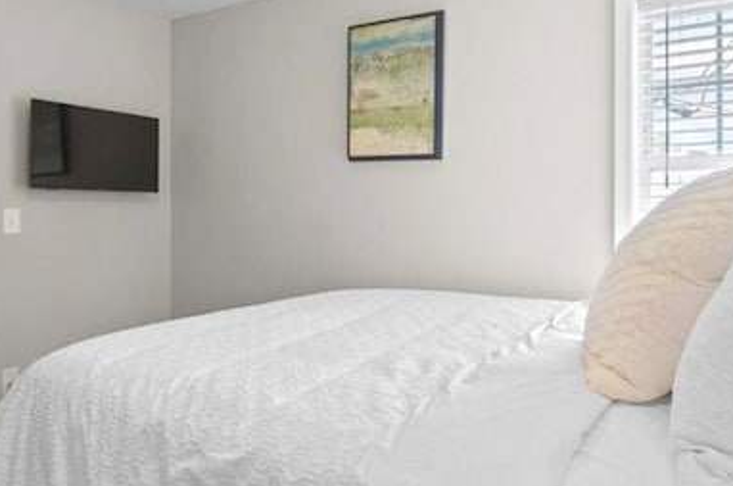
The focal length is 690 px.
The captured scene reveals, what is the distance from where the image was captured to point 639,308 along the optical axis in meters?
1.39

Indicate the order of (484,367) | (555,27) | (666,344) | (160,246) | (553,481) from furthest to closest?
(160,246) → (555,27) → (484,367) → (666,344) → (553,481)

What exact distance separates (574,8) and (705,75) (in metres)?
0.57

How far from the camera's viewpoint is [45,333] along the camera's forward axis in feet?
11.3

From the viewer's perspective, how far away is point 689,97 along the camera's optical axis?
2541mm

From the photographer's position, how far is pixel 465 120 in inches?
119

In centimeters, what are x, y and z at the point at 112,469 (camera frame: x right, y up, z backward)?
(-55, -49, -151)

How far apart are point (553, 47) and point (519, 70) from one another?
17 cm

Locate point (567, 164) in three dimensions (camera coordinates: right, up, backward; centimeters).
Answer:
(81, 32, -278)

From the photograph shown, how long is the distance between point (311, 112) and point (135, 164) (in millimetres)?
1044

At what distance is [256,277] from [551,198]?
5.55 feet

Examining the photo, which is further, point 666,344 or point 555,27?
point 555,27

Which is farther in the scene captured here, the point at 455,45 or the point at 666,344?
the point at 455,45

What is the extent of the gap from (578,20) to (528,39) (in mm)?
213

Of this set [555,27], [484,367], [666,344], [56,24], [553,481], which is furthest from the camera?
[56,24]

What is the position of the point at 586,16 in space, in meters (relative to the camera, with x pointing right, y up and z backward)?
(0.88, 0.91, -2.72)

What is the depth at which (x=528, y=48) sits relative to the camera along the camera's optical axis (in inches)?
112

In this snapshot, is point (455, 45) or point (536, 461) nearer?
point (536, 461)

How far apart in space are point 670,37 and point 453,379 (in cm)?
178

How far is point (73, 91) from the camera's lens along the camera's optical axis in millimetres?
3537

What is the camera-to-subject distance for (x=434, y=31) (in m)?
3.05

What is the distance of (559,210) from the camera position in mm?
2807

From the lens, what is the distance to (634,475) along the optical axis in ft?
3.66
